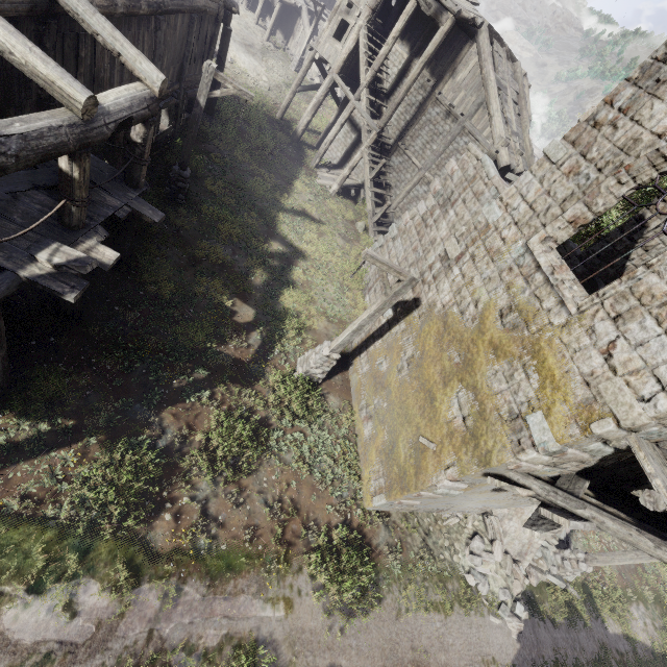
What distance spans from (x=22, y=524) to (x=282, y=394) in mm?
6000

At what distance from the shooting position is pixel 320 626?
23.4ft

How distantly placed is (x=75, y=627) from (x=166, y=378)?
5.00 meters

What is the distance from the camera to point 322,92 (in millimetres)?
19547

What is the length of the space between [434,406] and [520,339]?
8.45ft

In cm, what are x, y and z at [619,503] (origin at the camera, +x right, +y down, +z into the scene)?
(576, 343, 672)

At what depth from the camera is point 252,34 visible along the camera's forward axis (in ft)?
91.2

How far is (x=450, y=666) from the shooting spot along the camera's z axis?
312 inches

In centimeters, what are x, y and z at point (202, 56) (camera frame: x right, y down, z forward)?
(-536, -1134, 1367)

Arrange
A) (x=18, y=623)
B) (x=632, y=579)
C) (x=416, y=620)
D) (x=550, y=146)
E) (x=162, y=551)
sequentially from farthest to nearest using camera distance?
(x=632, y=579)
(x=416, y=620)
(x=550, y=146)
(x=162, y=551)
(x=18, y=623)

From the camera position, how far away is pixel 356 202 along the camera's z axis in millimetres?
22016

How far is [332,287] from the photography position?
15.0 meters

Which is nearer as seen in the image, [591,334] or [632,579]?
[591,334]

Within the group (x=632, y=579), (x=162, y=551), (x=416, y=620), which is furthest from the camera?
(x=632, y=579)

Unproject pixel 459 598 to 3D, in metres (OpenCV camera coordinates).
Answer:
(3.39, 7.15, 8.99)

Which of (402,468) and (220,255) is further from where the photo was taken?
(220,255)

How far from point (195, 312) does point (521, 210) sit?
372 inches

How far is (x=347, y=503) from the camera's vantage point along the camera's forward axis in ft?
29.8

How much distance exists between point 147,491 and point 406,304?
830 cm

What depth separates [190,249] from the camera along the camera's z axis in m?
11.9

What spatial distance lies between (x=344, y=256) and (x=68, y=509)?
1402 cm

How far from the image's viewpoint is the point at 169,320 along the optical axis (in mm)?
9875

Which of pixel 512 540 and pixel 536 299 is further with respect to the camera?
pixel 512 540
